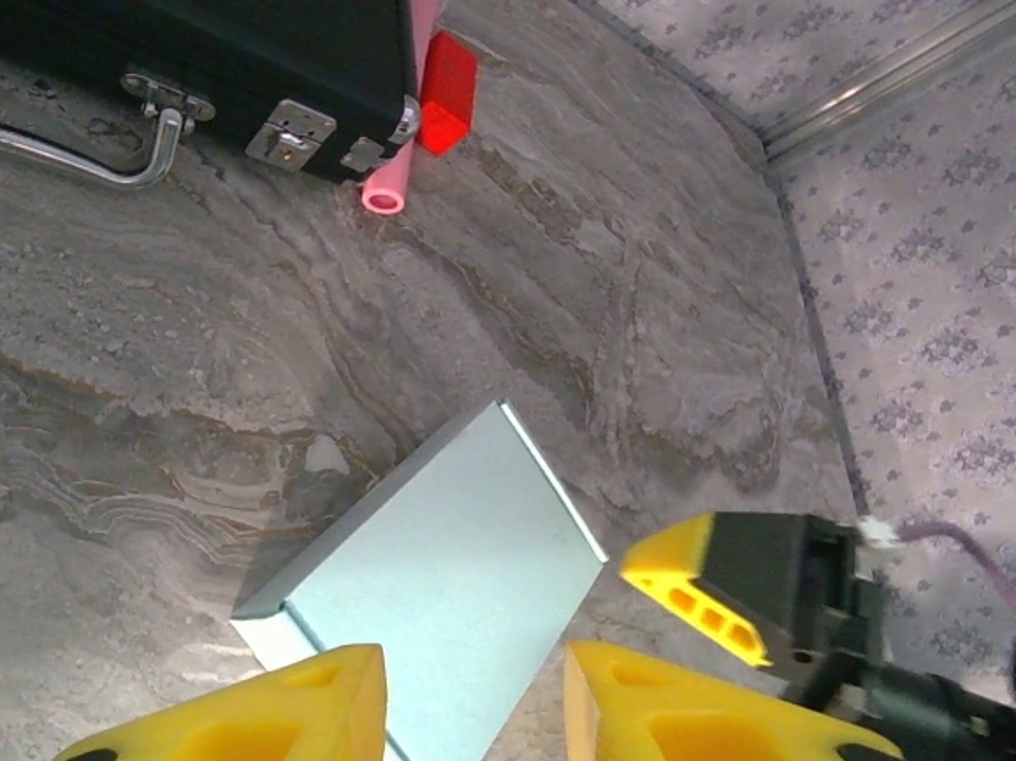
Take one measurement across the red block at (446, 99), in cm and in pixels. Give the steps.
Physical size ~ 6.9 cm
Edge pixels: (441, 154), (453, 37)
Size in the image = sqrt((453 - 441)**2 + (154 - 37)**2) = 118 px
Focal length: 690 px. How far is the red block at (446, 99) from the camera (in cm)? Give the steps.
Distance from the camera = focal length * physical size / size in the image = 690 * 6.9 / 118 = 40.3 cm
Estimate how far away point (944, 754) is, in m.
0.246
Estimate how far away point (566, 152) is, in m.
0.508
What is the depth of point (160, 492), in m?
0.259
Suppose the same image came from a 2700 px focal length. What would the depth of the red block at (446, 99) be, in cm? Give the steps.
Distance from the camera = focal length * physical size / size in the image = 2700 * 6.9 / 118 = 157.9 cm
